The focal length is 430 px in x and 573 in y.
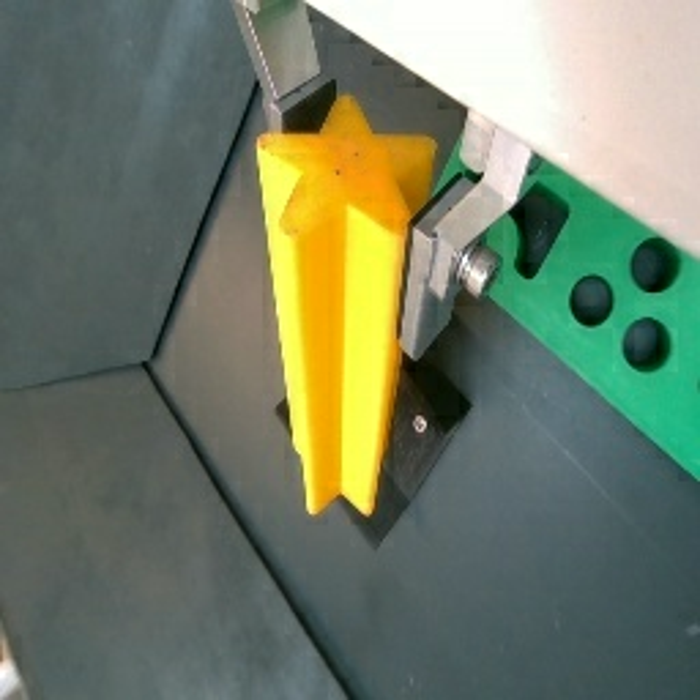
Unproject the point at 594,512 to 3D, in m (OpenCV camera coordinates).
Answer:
(0.170, 0.082, 0.285)

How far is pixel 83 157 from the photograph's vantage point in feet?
1.31

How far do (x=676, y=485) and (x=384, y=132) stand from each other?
0.27 meters

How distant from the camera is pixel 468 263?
105 millimetres

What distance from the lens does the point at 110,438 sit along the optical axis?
1.518 feet

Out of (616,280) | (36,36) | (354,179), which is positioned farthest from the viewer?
(36,36)

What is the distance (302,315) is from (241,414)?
1.040 feet

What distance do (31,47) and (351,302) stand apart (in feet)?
1.29

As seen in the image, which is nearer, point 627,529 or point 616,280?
point 616,280

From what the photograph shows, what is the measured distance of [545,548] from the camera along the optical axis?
0.988ft

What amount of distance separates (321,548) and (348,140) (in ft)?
1.06

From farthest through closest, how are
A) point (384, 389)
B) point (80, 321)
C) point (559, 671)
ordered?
point (80, 321) → point (559, 671) → point (384, 389)

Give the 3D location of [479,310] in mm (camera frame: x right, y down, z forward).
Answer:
(101, -22, 313)

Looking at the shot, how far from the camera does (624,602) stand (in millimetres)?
279

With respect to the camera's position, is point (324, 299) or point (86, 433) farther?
point (86, 433)

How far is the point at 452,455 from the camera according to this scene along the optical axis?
33.0 cm

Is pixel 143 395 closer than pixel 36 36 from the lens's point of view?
No

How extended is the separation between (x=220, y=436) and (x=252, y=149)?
0.22 meters

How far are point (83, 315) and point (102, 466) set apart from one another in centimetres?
12.4

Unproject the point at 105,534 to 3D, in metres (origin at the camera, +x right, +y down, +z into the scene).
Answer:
(-0.238, 0.139, 0.425)

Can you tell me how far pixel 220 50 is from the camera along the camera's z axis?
0.38 m

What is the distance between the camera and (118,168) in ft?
1.33

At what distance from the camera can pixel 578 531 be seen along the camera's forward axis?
290 mm
